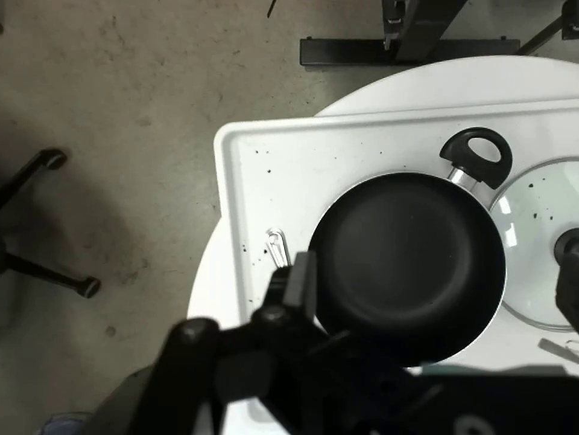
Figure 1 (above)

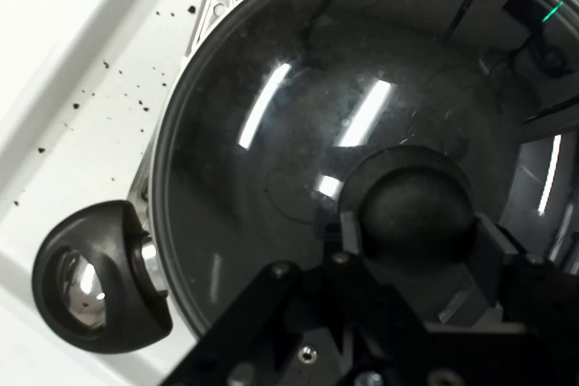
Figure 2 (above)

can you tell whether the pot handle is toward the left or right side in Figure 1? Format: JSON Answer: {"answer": "right"}
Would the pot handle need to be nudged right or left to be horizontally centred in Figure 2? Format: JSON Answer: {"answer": "right"}
